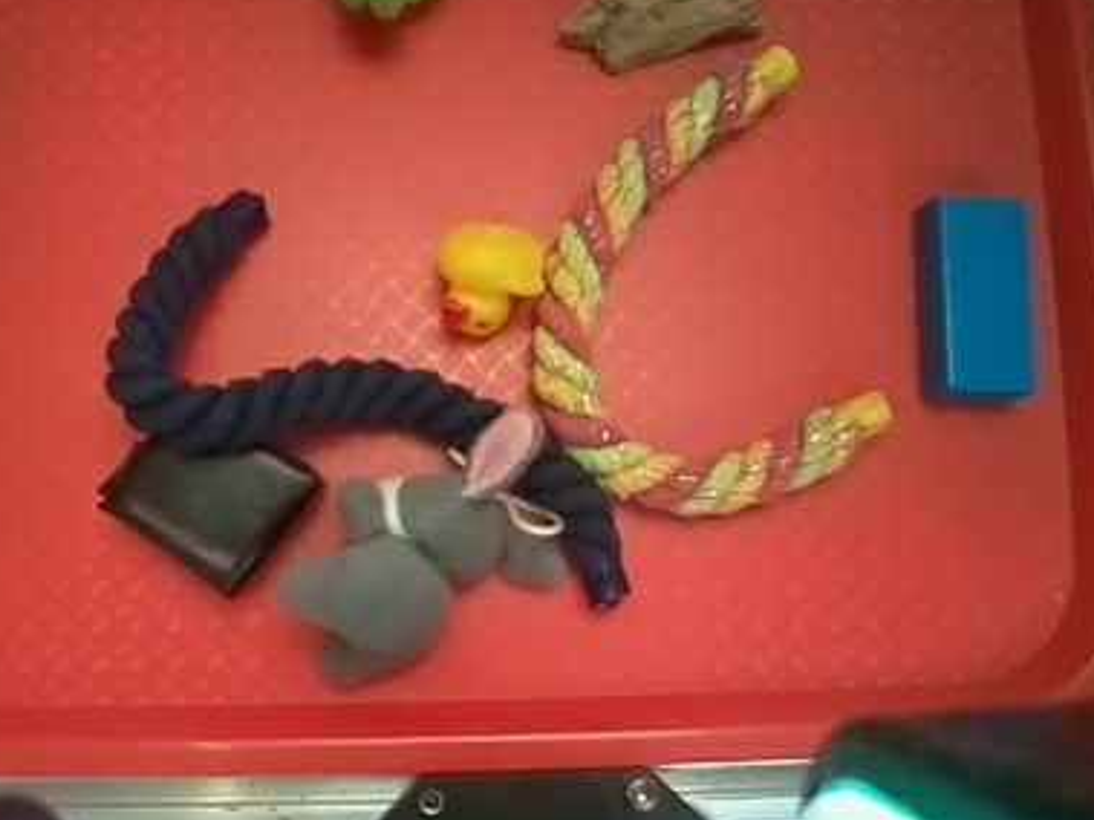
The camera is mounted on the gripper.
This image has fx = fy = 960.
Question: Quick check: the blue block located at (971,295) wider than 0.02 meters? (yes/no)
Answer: yes

